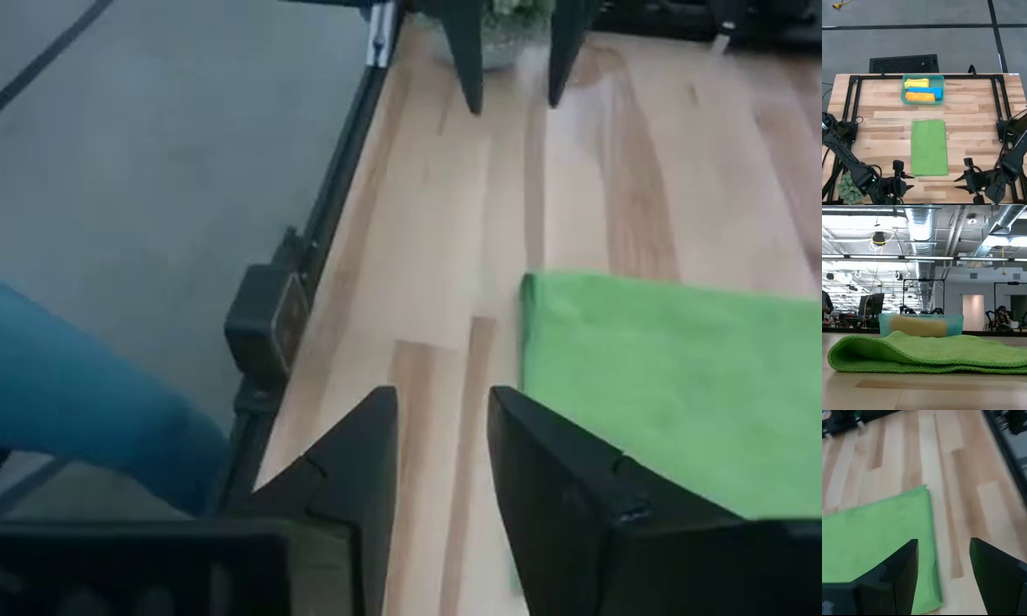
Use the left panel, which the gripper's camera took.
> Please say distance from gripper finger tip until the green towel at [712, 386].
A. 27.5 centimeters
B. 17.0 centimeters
A. 27.5 centimeters
